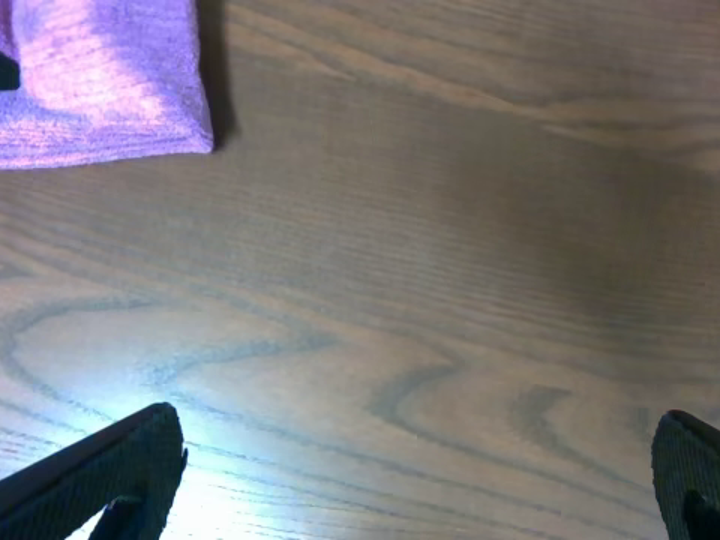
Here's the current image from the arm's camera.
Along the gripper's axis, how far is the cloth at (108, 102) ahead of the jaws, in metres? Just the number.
0.237
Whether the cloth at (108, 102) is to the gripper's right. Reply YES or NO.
NO
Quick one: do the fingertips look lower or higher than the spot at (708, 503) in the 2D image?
higher
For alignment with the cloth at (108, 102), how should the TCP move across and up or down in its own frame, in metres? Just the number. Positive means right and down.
[-0.187, -0.040]
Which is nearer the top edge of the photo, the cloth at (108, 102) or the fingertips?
the cloth at (108, 102)
